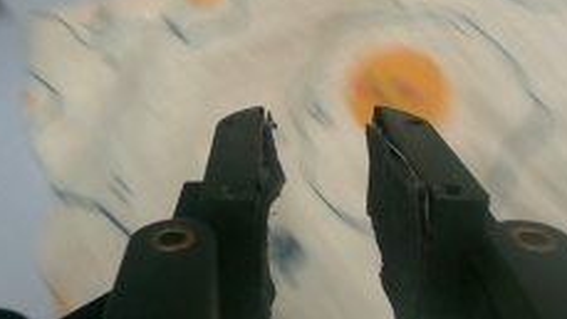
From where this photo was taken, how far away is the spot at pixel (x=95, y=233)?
17.0 cm
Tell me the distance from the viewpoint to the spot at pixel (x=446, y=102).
17.8 cm
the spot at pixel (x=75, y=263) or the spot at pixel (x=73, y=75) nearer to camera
The spot at pixel (x=75, y=263)
